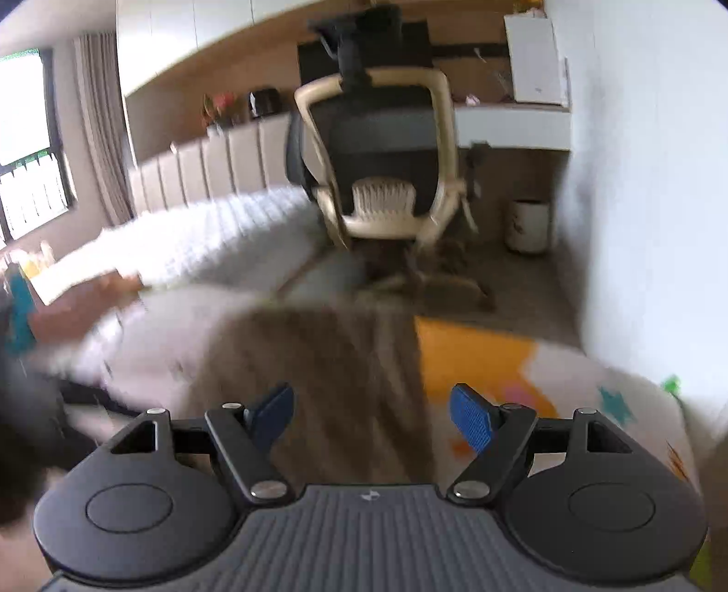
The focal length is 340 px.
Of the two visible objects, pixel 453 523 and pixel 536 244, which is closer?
pixel 453 523

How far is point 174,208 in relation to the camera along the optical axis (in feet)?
5.298

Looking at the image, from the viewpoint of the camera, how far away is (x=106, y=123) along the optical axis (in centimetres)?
185.2

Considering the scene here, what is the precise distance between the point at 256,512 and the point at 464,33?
1.902 metres

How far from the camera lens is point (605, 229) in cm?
77.7

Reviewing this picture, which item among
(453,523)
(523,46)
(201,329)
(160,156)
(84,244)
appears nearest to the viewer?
(453,523)

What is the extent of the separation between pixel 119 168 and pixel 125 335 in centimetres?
245.8

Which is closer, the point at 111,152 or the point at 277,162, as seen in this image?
the point at 277,162

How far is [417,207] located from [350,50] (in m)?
0.492

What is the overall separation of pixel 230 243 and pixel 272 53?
1.455 m

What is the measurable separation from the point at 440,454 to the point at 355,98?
904 mm

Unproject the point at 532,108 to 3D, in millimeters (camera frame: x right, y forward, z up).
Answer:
(615, 1026, 699)

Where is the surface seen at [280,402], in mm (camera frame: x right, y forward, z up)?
(-28, 109, -35)

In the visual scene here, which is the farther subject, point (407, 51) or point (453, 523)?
point (407, 51)

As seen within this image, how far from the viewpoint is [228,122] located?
1548 millimetres

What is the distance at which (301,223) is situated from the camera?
100.8cm

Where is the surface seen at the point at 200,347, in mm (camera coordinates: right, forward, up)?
(-194, 373, -59)

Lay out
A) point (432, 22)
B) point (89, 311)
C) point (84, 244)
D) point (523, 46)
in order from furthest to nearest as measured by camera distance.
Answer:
1. point (84, 244)
2. point (432, 22)
3. point (523, 46)
4. point (89, 311)

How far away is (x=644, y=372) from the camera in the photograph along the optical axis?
517 mm

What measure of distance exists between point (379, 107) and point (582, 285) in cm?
87.7

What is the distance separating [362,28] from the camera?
687 millimetres

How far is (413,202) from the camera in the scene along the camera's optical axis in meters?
0.975

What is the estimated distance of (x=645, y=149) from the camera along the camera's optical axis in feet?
1.543
